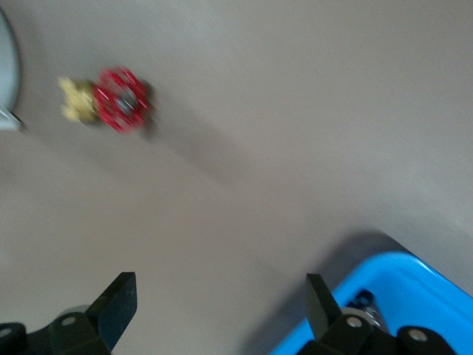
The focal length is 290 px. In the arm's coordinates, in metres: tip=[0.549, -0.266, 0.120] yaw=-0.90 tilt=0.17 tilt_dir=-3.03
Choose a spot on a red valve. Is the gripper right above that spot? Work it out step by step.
Red valve: at (122, 100)
Spot straight below the gripper: (239, 213)
Gap right in the picture ~ -0.091 m
Gap up in the picture ~ 0.111 m
Picture right, in the arm's axes = (cos(yaw), sin(yaw)) = (cos(-0.90), sin(-0.90)) = (0.622, -0.783)
Picture up, in the arm's axes = (-sin(yaw), cos(yaw)) = (0.783, 0.622)
Move = gap right * picture right + gap up * picture up = -0.091 * (0.622, -0.783) + 0.111 * (0.783, 0.622) = (0.030, 0.140) m
Goal = tip + move = (0.549, -0.266) + (0.030, 0.140) = (0.579, -0.126) m
Length of the move = sqrt(0.030**2 + 0.140**2) = 0.143 m
Lined up (within 0.02 m)? 0.143 >= 0.02, so no
